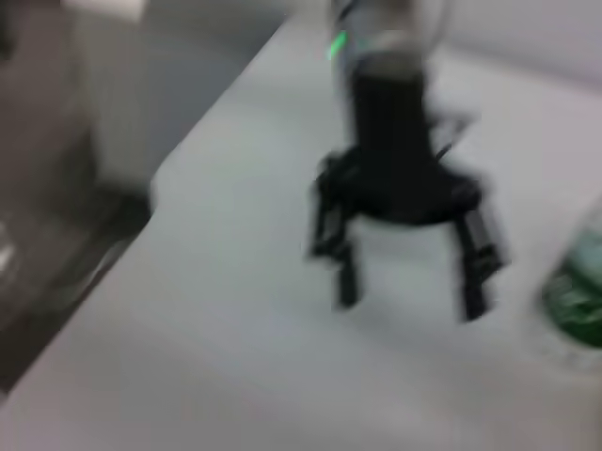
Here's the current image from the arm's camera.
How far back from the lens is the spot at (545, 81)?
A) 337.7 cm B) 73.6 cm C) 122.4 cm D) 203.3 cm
B) 73.6 cm
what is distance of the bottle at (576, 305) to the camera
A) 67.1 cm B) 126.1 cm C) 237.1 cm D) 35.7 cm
D) 35.7 cm
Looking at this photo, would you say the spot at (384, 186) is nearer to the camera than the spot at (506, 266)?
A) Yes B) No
A) Yes
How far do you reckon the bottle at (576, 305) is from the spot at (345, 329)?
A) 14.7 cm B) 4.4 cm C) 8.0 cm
A) 14.7 cm
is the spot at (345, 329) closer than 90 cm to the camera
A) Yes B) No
A) Yes
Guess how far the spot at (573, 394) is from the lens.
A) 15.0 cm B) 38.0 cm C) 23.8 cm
B) 38.0 cm
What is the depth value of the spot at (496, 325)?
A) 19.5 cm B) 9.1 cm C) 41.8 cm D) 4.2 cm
C) 41.8 cm
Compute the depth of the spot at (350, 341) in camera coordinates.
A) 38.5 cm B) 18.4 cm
A) 38.5 cm
